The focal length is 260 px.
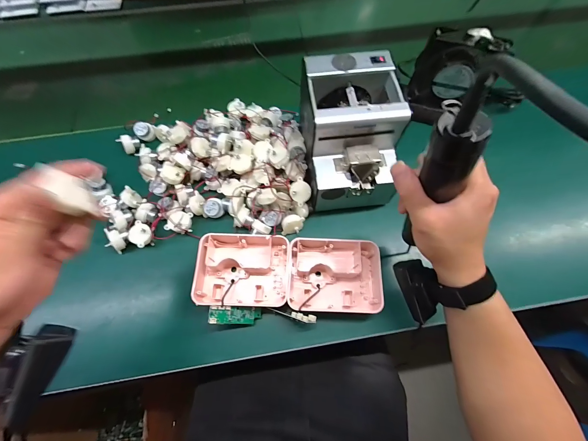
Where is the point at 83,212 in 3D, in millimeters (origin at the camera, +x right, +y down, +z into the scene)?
(-174, -7, 215)

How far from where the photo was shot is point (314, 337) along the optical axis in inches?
14.50

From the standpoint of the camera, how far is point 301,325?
37.4 cm

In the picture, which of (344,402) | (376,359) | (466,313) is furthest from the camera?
(376,359)

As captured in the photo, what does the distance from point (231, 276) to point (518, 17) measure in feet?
4.195

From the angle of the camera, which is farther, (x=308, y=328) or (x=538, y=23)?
(x=538, y=23)

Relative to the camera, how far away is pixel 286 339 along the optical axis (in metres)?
0.367

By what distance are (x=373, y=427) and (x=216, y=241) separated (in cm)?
38.7

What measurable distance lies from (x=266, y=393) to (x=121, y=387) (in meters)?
0.782

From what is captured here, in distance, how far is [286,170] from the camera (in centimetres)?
40.3

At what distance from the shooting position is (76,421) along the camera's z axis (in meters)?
0.801

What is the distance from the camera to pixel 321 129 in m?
0.332

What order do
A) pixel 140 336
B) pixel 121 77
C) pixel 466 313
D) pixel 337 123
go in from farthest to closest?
pixel 121 77 → pixel 140 336 → pixel 337 123 → pixel 466 313

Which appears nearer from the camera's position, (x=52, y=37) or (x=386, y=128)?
(x=386, y=128)

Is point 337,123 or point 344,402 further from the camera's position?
point 344,402

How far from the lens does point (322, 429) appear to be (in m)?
0.403

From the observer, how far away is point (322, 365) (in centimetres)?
46.9

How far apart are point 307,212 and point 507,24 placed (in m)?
1.117

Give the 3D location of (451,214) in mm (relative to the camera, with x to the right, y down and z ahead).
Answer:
(143, -5, 235)

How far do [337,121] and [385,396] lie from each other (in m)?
0.461

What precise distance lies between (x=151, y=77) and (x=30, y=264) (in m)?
0.509

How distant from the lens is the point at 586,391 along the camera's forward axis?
0.693 meters

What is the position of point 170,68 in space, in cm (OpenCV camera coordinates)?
(-27.6, -34.2, 58.0)
